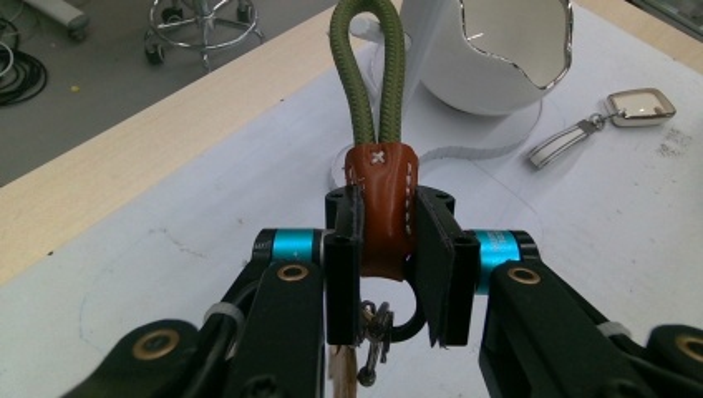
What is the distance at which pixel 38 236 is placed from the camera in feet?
0.838

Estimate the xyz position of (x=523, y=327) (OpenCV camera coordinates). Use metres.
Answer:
(0.028, 0.021, 0.059)

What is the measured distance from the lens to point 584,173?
325mm

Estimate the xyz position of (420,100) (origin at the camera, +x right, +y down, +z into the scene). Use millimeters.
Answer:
(61, -88, 321)

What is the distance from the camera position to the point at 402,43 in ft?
0.390

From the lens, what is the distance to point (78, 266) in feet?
0.756

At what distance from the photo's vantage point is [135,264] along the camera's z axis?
0.235 meters

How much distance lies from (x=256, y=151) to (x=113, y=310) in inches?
5.72

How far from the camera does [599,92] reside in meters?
0.383

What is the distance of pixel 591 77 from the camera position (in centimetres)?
39.3

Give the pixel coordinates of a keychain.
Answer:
(380, 206)

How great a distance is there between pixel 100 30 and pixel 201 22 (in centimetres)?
40.8

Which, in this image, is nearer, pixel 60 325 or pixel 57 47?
pixel 60 325

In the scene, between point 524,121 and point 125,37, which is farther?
point 125,37

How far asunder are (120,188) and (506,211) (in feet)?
1.014

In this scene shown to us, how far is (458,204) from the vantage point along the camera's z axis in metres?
0.290

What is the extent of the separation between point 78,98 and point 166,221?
43.77 inches

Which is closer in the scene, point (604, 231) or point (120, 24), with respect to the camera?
point (604, 231)
